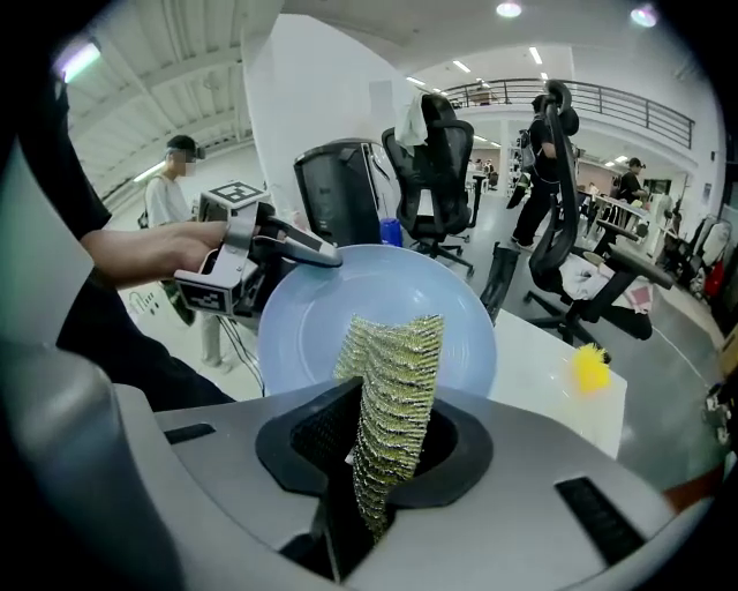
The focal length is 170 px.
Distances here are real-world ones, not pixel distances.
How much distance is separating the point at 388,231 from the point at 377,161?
128.6cm

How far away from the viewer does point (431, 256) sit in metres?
1.351

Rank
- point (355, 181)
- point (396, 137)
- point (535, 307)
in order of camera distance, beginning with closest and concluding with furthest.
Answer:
point (396, 137)
point (535, 307)
point (355, 181)

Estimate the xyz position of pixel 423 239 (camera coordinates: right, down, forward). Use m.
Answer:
(0.324, -0.383, 1.154)

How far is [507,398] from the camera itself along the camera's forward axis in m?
0.229

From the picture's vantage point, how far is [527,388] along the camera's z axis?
8.84 inches

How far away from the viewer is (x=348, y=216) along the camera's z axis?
51.03 inches

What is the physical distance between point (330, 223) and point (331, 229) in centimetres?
5.1

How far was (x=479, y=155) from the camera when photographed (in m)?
3.556

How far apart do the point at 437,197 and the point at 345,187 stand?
2.235ft

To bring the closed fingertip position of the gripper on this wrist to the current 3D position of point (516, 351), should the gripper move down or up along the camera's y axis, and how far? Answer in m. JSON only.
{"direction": "down", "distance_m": 0.057}

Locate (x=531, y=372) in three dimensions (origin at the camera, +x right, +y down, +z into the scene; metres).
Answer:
(0.279, 0.141, 0.239)

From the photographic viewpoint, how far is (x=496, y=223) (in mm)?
2087

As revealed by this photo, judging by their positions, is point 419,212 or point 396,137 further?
point 419,212

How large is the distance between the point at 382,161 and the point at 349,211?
558 millimetres

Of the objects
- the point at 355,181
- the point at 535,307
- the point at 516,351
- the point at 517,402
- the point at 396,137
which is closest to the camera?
the point at 517,402

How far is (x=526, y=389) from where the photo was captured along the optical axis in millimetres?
224

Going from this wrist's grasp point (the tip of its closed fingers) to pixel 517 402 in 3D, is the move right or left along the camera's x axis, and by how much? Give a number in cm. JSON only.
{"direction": "right", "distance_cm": 24.2}

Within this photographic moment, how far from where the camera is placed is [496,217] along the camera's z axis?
7.391 ft

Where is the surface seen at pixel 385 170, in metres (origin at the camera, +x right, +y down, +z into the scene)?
(0.076, -1.094, 1.339)

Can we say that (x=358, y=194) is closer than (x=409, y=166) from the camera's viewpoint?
No

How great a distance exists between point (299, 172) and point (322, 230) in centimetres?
55.6

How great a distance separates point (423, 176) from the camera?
2.952ft

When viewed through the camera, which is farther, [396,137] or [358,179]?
[358,179]

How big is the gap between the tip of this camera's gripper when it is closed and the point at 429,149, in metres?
1.109

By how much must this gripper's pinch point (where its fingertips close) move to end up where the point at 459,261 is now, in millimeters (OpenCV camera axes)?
(659, -317, 1184)

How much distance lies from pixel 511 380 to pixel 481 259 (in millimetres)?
1497
